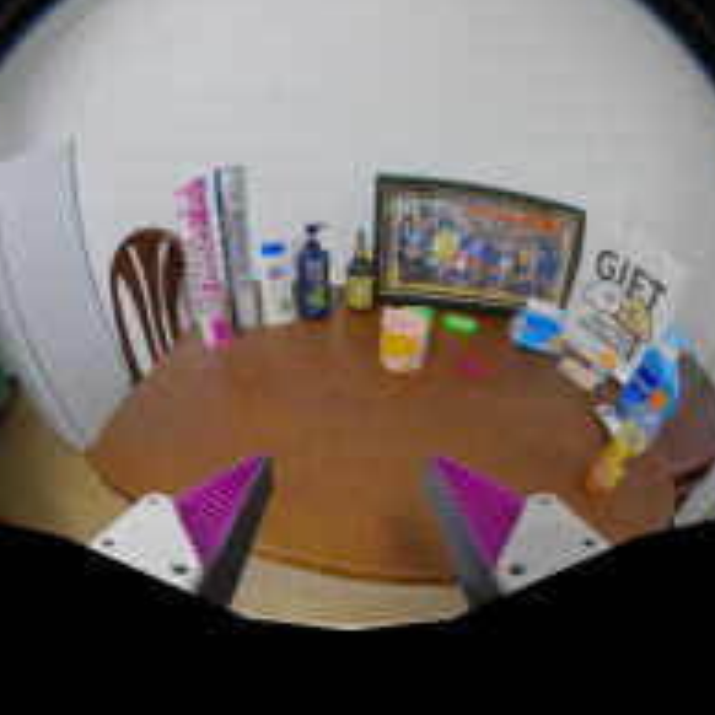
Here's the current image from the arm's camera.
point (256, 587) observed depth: 1.117 metres
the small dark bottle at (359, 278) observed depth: 0.790 metres
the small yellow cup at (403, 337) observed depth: 0.612 metres
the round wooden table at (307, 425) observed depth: 0.552 metres
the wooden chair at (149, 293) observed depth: 1.038 metres
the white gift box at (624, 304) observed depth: 0.567 metres
